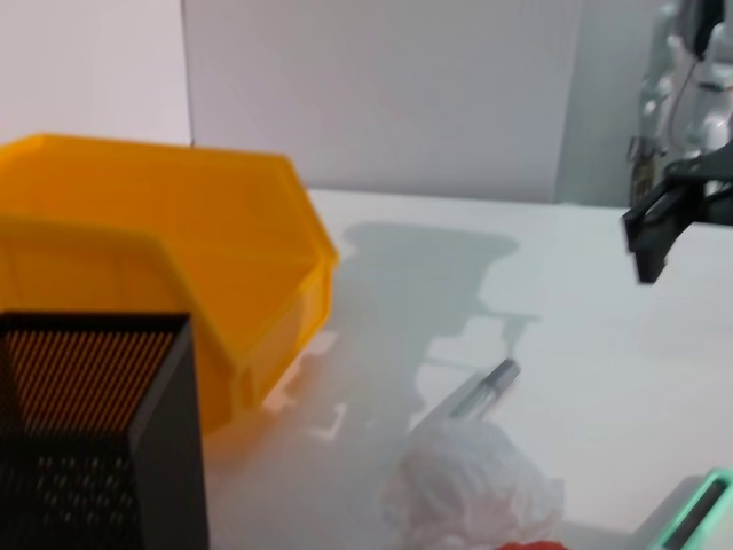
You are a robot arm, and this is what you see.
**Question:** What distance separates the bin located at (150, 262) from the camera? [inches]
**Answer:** 12.2 inches

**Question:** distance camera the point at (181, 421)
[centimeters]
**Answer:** 25.1 centimeters

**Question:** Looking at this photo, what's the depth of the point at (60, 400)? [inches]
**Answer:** 10.6 inches

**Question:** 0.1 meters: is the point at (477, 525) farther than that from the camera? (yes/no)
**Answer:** Yes

